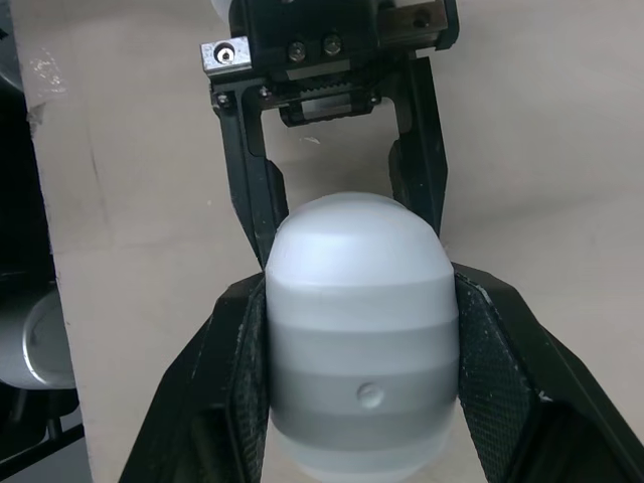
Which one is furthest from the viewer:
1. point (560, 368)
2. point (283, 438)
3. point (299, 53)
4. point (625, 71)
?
point (625, 71)

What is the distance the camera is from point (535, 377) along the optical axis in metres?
0.060

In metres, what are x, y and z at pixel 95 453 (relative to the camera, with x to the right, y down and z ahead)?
(-0.112, 0.105, 0.193)

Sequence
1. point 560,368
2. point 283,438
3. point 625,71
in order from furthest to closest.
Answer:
point 625,71, point 283,438, point 560,368

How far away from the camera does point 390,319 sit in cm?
7.3

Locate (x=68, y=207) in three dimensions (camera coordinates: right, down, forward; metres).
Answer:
(-0.124, -0.016, 0.192)

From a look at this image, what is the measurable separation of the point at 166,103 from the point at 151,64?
2.0 centimetres

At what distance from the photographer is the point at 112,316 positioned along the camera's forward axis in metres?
0.192

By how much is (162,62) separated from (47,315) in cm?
21.6

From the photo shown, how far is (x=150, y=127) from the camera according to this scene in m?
0.191

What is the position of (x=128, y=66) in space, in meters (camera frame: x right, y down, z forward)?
(-0.095, -0.085, 0.192)

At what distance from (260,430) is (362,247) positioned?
40 mm

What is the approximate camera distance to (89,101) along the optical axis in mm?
192

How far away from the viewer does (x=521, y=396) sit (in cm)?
6.0

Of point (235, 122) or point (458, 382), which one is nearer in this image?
point (458, 382)

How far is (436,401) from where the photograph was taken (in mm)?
77

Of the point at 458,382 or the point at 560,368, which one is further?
the point at 458,382

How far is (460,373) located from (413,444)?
18mm

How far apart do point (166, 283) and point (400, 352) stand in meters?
0.147

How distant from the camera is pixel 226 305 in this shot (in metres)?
0.075

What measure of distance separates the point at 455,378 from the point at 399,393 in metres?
0.016

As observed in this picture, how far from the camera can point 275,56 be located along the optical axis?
105 millimetres
